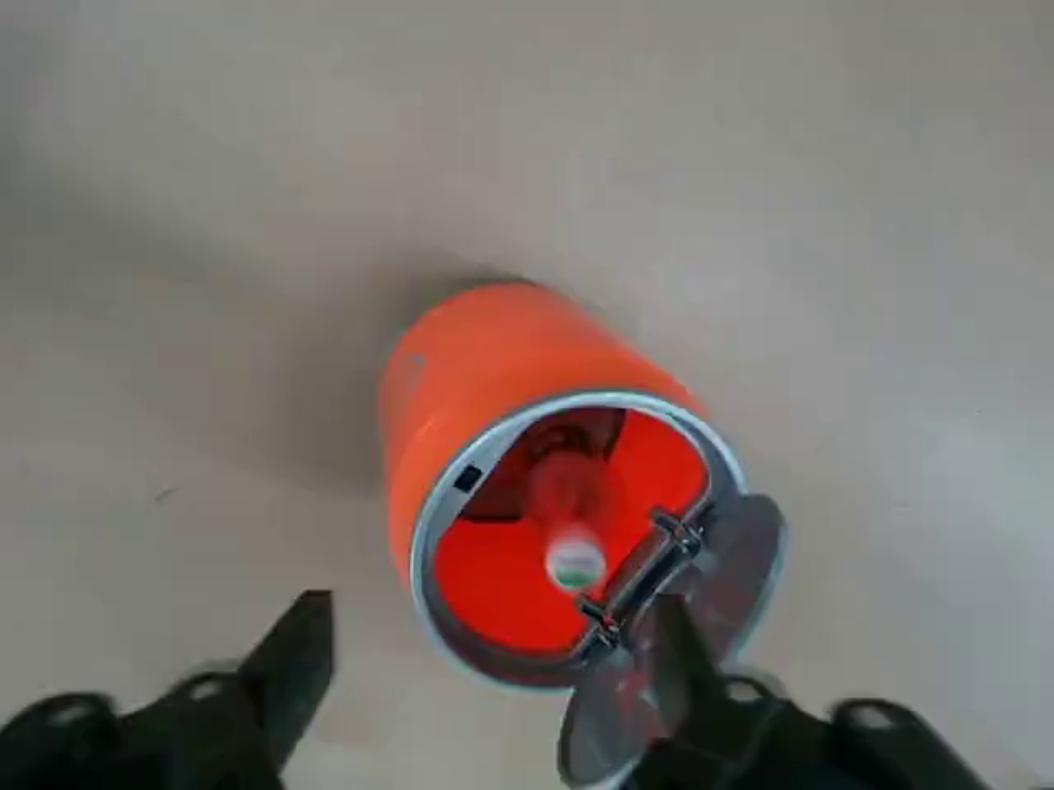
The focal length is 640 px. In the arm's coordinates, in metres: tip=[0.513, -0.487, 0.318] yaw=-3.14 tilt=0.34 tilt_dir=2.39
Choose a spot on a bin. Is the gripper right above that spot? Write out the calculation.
Bin: pixel (494, 413)
Spot straight below the gripper: (433, 405)
Offset right in the picture ~ 0.022 m
Offset up in the picture ~ 0.006 m
Picture right, in the arm's axes = (cos(yaw), sin(yaw)) = (cos(-3.14), sin(-3.14)) = (-1.000, -0.002)
Picture up, in the arm's axes = (-sin(yaw), cos(yaw)) = (0.002, -1.000)
Move = offset right * picture right + offset up * picture up = 0.022 * (-1.000, -0.002) + 0.006 * (0.002, -1.000) = (-0.022, -0.006) m
Target = tip + move = (0.513, -0.487) + (-0.022, -0.006) = (0.491, -0.493) m
Distance to move = sqrt((-0.022)**2 + (-0.006)**2) = 0.023 m
Lined up (within 0.02 m)? 0.023 >= 0.02, so no
